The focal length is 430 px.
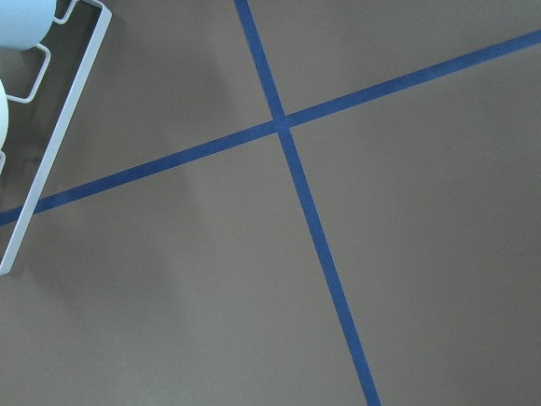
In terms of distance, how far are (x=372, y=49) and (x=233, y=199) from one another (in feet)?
0.519

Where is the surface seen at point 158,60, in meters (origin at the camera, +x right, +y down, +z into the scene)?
(-0.089, -0.113, 0.343)

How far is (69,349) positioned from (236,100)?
0.242 metres

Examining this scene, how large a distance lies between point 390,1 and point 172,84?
181mm

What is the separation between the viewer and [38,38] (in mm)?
264

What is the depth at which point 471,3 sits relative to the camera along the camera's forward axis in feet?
1.084

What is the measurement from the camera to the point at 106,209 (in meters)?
0.348

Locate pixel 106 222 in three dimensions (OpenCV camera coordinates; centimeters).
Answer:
(-13.1, 1.6, 34.8)

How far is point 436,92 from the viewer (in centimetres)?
33.2

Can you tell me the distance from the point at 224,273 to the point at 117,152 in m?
0.129

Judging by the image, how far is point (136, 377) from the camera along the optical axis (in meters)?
0.349

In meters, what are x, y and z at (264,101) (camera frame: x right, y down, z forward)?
(-0.005, -0.080, 0.340)

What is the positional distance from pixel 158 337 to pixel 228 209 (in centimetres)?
11.8

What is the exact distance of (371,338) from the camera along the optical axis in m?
0.338

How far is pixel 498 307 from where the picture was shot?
33.3cm

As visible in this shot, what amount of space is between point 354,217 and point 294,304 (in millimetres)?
83

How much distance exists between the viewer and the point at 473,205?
33.2cm

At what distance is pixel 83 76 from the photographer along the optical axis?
34.2cm
